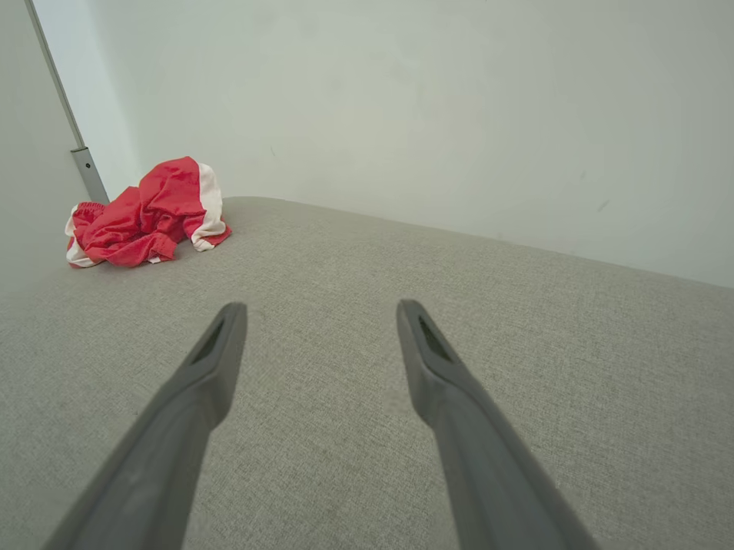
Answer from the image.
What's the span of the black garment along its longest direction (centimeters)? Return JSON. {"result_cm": null}
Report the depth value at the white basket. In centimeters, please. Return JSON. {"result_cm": null}
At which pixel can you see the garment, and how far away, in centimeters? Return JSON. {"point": [146, 214], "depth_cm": 43}
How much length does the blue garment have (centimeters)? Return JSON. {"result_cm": null}
